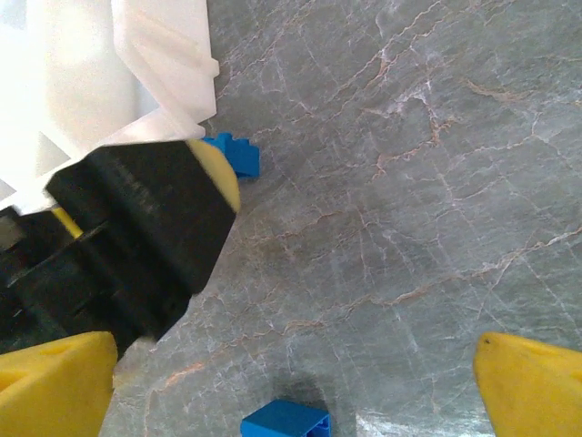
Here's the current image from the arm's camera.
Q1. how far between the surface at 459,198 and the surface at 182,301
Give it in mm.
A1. 129 millimetres

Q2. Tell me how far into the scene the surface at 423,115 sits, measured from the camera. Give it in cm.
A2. 17.6 centimetres

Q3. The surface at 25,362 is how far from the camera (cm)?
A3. 7.3 centimetres

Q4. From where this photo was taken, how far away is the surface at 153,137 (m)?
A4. 0.247 metres

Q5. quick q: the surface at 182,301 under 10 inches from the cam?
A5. Yes

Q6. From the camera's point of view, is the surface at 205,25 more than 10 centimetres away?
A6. Yes

